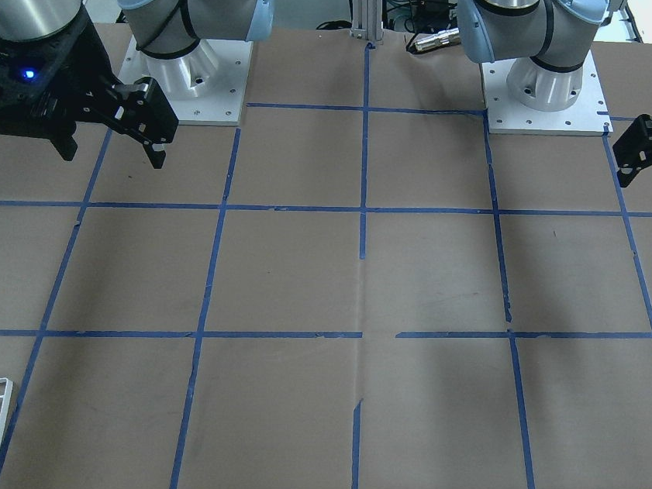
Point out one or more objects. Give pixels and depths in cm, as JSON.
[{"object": "black power adapter", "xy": [432, 7], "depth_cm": 222.4}, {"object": "silver metal cylinder", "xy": [445, 37], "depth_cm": 117.5}]
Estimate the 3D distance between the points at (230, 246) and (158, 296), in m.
0.138
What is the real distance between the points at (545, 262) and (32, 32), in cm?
77.1
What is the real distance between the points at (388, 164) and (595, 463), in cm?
61.4
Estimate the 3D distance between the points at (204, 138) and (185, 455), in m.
0.584
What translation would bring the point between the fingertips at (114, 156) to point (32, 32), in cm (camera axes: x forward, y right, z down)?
-16.7, 3.0, -6.0
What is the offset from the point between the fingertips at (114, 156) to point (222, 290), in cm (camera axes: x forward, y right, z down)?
32.0, 0.4, 16.0
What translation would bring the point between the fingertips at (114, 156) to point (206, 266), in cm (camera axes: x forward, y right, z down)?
34.2, -2.9, 12.2
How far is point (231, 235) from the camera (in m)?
0.936
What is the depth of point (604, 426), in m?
0.800
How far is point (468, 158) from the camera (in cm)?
104.3
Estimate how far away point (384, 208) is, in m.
0.973
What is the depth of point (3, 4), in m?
0.372
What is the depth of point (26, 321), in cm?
83.3
